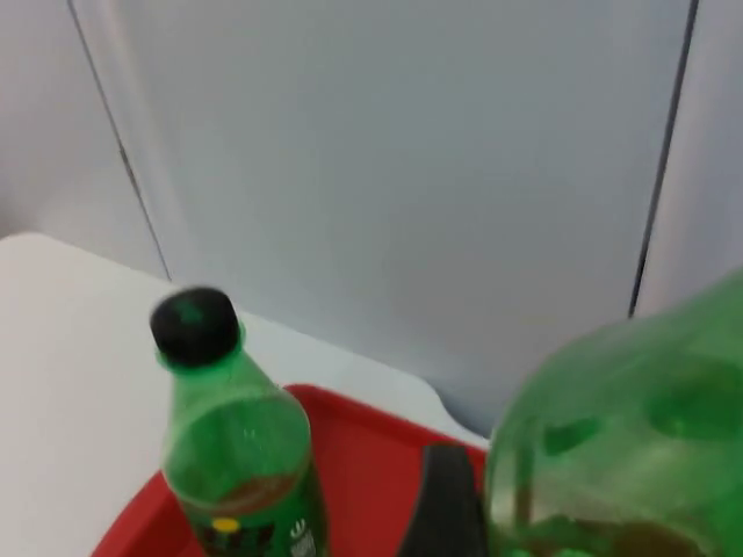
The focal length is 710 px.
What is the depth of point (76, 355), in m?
0.606
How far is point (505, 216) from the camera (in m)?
0.401
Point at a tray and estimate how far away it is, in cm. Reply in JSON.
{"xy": [367, 449], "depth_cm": 49.7}
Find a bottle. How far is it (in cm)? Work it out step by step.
Pixel: (238, 469)
Endpoints: (165, 439), (305, 414)
Size in the image = √((305 − 165)² + (439 − 414)²) = 142 px
True size ≈ 5.9 cm
Distance from the camera = focal length × true size / size in the image = 710 × 5.9 / 142 = 29.5 cm
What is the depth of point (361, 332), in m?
0.552
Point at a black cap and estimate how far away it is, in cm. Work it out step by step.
Pixel: (194, 324)
Endpoints: (155, 342), (235, 313)
Size in the image = √((235 − 155)² + (342 − 313)²) = 85 px
True size ≈ 2.9 cm
Distance from the camera = focal length × true size / size in the image = 710 × 2.9 / 85 = 24.2 cm
